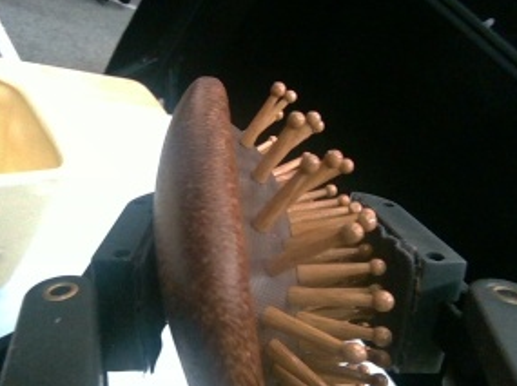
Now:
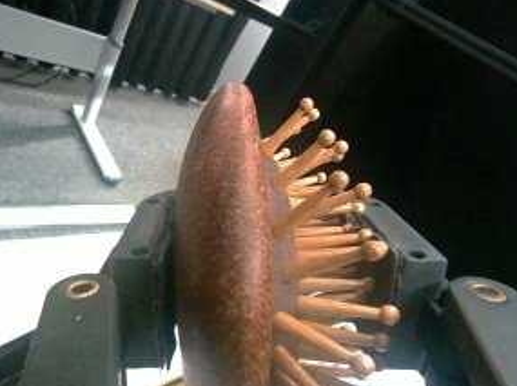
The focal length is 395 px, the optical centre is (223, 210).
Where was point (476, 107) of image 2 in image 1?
[374, 15]
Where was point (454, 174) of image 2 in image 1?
[349, 82]
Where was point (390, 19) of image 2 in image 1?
out of view
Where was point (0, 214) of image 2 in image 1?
out of view
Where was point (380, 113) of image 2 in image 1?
[291, 18]
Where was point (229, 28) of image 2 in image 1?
out of view
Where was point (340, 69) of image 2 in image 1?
out of view
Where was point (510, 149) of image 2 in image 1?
[397, 58]
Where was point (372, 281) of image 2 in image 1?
on the gripper
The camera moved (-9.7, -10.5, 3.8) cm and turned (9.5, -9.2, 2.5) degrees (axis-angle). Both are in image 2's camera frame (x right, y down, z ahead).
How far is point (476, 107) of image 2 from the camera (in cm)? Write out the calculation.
Same point in image 1: (374, 15)
Lens distortion: small
With the camera's turn undone = (374, 15) rotated by (-9.5, 9.2, -2.5) degrees = (431, 72)
Shift in x = 431 - 476 = -45 px
Pixels from centre = 431 - 223 = 208 px
Depth = (focal length * move right - pixels from centre * move ahead) / shift = (395 * (-9.7) - 208 * 3.8) / (-45) = (-3831.5 - 790.4) / (-45) = -4621.9 / (-45) = 102.7 cm
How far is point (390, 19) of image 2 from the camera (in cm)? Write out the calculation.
Same point in image 1: out of view, so can't triangulate
Depth ≈ 118.9 cm
